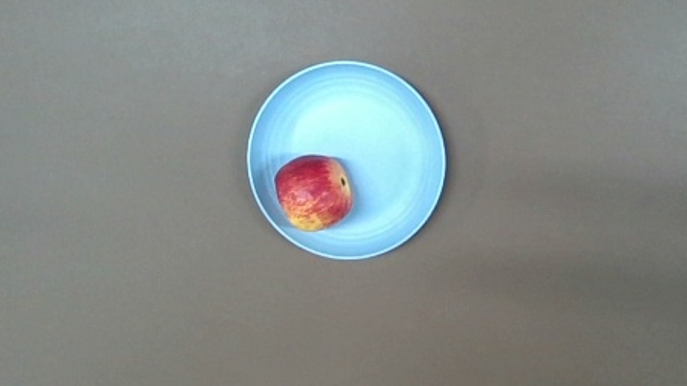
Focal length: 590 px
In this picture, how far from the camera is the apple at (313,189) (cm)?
Depth: 55.2 cm.

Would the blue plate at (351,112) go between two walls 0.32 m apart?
Yes.

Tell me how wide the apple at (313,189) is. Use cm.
The apple at (313,189): about 6.8 cm.

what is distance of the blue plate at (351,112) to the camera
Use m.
About 0.600 m from the camera.

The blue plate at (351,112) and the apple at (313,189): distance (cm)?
Best guess: 9.9 cm.

